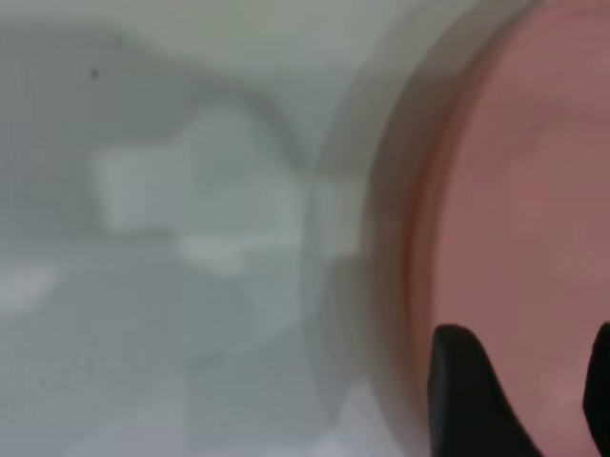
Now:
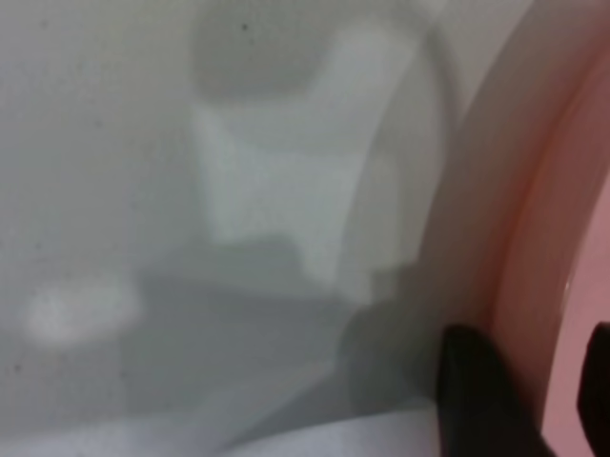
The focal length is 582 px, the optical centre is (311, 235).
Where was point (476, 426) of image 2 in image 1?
on the gripper
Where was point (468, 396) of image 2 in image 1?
on the gripper
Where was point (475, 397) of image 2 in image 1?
on the gripper
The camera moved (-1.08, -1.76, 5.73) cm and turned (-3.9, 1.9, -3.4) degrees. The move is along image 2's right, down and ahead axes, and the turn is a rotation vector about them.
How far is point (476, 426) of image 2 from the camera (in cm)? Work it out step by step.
Match in image 1: it moves with the camera, so can't triangulate
Estimated depth ≈ 9.2 cm
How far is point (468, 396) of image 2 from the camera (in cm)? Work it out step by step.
Match in image 1: it moves with the camera, so can't triangulate
Estimated depth ≈ 9.8 cm
